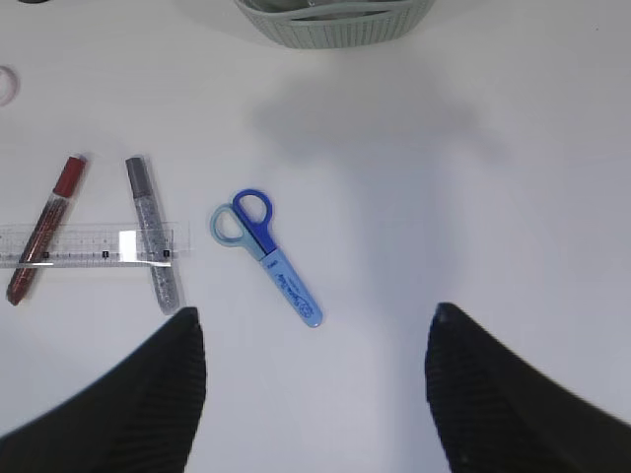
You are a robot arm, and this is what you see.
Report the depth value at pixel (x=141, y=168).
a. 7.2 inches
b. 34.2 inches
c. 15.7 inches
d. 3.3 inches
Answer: c. 15.7 inches
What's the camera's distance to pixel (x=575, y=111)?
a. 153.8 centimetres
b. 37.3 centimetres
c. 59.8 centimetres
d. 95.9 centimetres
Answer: b. 37.3 centimetres
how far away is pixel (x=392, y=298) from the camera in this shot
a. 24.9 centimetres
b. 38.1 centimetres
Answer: b. 38.1 centimetres
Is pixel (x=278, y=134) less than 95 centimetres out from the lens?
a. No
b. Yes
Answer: b. Yes
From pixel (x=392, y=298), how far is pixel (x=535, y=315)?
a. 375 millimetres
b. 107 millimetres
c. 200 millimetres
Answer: b. 107 millimetres
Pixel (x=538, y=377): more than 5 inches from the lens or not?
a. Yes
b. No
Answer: b. No
